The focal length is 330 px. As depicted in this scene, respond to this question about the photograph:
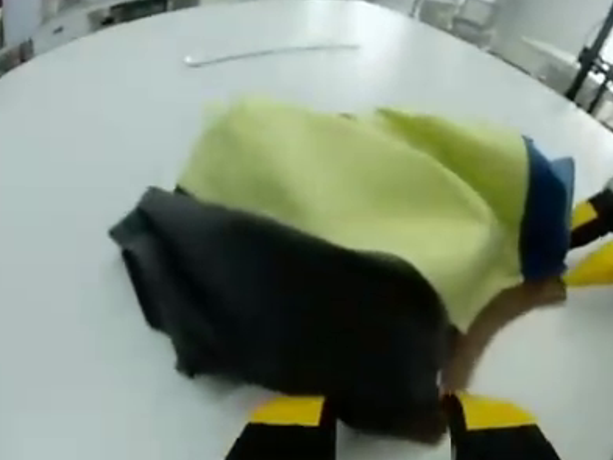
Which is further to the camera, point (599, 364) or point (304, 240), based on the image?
point (599, 364)

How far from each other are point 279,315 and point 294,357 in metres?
0.015

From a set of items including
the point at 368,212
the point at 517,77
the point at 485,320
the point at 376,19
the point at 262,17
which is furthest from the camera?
the point at 376,19

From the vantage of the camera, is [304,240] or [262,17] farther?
[262,17]

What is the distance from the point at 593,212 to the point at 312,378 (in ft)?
0.701

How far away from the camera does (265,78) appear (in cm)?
36.9

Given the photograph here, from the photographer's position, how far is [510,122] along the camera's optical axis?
364 mm

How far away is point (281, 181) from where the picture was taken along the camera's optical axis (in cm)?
12.8

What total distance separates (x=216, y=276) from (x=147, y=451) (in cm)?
9.0

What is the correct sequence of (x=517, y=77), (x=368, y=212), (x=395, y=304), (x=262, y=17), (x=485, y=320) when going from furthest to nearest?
(x=262, y=17) > (x=517, y=77) > (x=485, y=320) > (x=368, y=212) > (x=395, y=304)

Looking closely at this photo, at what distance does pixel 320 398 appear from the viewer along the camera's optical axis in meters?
0.100

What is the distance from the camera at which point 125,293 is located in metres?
0.164

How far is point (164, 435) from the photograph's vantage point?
115 millimetres

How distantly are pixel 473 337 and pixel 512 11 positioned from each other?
547.8cm

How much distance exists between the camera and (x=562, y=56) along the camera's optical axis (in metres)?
1.506

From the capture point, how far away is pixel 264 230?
109mm

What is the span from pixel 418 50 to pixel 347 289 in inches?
24.11

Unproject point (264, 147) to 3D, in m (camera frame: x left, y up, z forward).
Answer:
(0.018, 0.033, 0.132)

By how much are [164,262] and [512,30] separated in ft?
18.038

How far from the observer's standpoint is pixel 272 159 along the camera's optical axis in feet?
0.426

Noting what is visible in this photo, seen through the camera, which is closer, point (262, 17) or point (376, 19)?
point (262, 17)

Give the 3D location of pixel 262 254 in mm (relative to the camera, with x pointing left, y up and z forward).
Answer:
(14, -8, 106)

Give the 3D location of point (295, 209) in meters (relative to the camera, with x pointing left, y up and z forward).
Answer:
(0.004, 0.008, 0.124)
